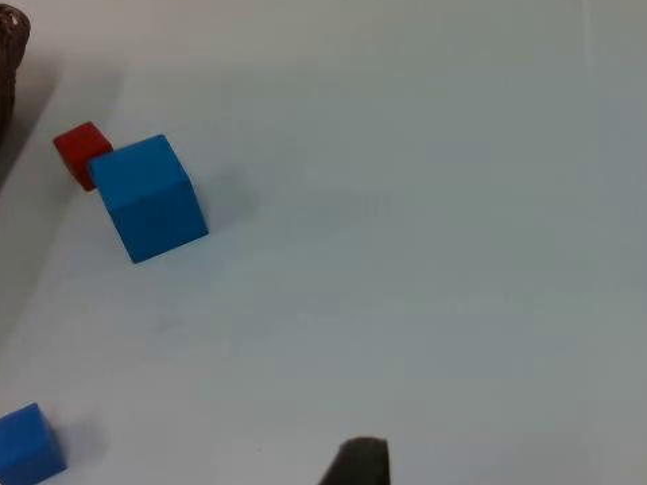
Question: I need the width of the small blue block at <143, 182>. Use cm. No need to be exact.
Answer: 5 centimeters.

